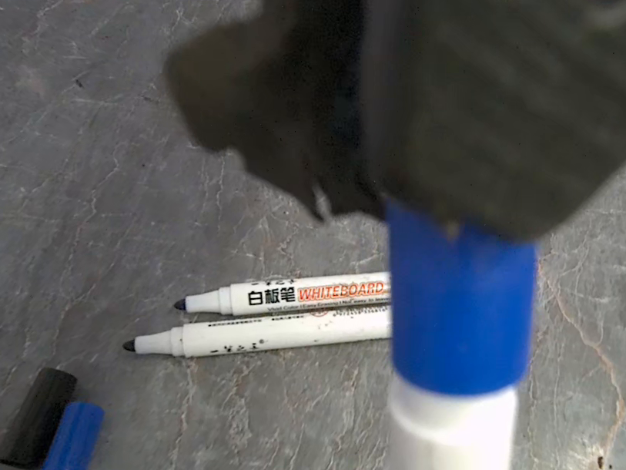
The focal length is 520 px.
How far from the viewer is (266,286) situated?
245mm

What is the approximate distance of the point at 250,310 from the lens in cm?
24.4

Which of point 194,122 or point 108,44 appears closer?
point 194,122

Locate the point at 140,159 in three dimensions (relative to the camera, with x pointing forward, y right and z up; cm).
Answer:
(30.2, -8.4, 3.4)

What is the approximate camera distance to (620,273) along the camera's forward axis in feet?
0.855

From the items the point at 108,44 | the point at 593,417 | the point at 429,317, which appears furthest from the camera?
the point at 108,44

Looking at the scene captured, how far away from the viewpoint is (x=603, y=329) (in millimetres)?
242

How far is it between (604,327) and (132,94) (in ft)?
0.931

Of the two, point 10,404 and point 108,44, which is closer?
point 10,404

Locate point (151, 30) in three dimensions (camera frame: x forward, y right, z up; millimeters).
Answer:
(358, -91, 112)

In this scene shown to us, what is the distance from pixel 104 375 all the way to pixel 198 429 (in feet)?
0.149

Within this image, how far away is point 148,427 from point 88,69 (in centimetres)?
20.1

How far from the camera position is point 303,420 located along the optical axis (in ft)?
0.733

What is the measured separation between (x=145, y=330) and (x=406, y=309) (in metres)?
0.223

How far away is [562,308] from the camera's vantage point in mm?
249

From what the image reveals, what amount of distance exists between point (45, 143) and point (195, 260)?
10.1 cm

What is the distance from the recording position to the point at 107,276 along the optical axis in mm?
264

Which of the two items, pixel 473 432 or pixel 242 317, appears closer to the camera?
pixel 473 432

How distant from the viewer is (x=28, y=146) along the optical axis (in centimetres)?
30.6

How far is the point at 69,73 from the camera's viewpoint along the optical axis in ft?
1.098

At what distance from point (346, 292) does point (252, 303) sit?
0.042 meters

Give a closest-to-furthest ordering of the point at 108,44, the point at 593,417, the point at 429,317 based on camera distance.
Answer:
the point at 429,317
the point at 593,417
the point at 108,44

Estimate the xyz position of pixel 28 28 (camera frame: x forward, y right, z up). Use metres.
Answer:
(0.355, -0.154, 0.107)
